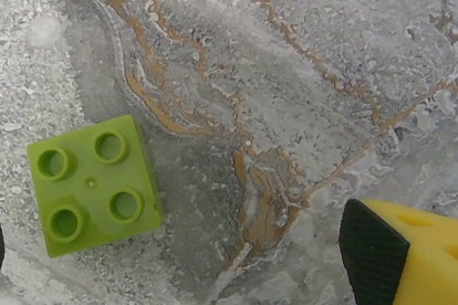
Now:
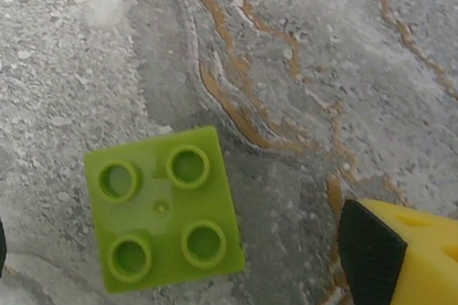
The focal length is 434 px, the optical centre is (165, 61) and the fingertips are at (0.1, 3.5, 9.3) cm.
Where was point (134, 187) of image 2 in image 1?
[66, 167]
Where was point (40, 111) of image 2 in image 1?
out of view
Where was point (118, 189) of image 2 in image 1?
[54, 170]
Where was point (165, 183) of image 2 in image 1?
[92, 163]
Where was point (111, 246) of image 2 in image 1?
[49, 216]
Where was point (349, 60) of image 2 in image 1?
[245, 57]
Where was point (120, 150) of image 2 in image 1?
[54, 140]
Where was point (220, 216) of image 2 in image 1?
[137, 183]
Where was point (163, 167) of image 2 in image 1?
[89, 149]
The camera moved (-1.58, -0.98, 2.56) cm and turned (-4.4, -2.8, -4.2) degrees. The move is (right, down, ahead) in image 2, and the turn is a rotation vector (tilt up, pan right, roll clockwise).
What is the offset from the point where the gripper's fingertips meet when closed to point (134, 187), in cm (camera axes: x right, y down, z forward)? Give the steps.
Match in image 1: (66, 167)
Lens distortion: small
Without the rotation = (66, 167) rotated by (4.4, 2.8, 4.2) degrees = (83, 125)
Shift in y = 125 − 187 = -62 px
Pixels from centre = 125 − 61 = 64 px
Depth = (focal length × move down − pixels from centre × move ahead) ÷ shift = (434 × (-0.98) − 64 × 2.56) ÷ (-62) = (-425.32 − 163.84) ÷ (-62) = -589.16 ÷ (-62) = 9.5 cm
Right of the camera = (x − centre x) × depth ÷ focal length = (134 − 165) × 9.5 ÷ 434 = -0.7 cm
Down from the camera = (y − centre y) × depth ÷ focal length = (187 − 61) × 9.5 ÷ 434 = 2.8 cm
Offset = (right, down, depth) − fingertips = (-0.7, 2.8, 9.5) − (0.1, 3.5, 9.3) = (-0.8, -0.7, 0.2) cm
If I closed now, would that point be between the fingertips? yes
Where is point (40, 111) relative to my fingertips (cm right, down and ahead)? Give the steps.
Match in image 1: out of view, so can't triangulate
Depth by eye ≈ 12.3 cm
Right of the camera = (x − centre x) × depth ÷ focal length = (40 − 165) × 12.3 ÷ 434 = -3.5 cm
Down from the camera = (y − centre y) × depth ÷ focal length = (111 − 61) × 12.3 ÷ 434 = 1.4 cm
Offset = (right, down, depth) − fingertips = (-3.5, 1.4, 12.3) − (0.1, 3.5, 9.3) = (-3.6, -2.1, 3.0) cm
If I closed now, would that point be between the fingertips? no
